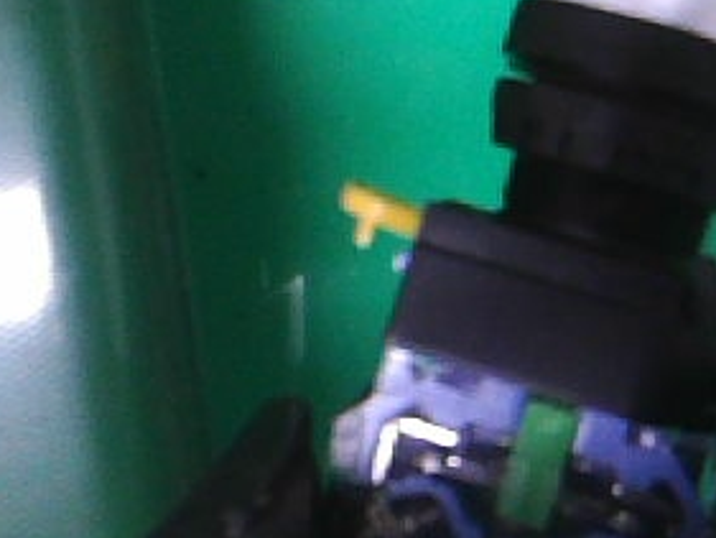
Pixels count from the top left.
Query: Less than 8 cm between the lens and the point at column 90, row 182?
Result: No.
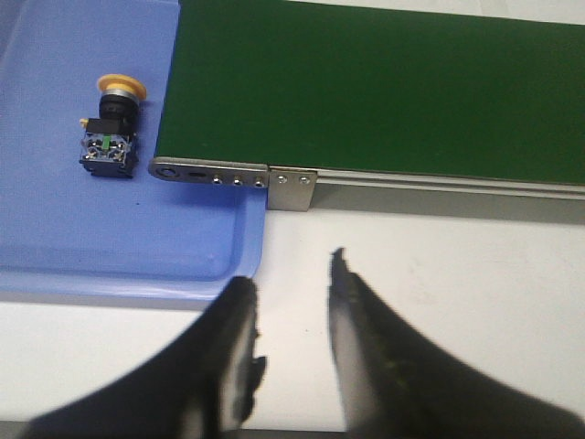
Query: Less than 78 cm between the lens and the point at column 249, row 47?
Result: Yes.
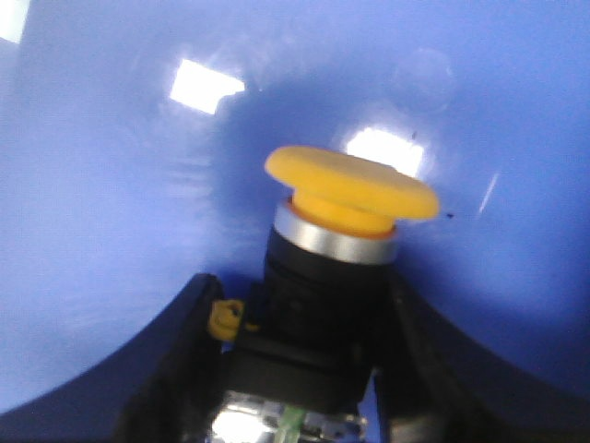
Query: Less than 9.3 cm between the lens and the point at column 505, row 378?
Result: Yes.
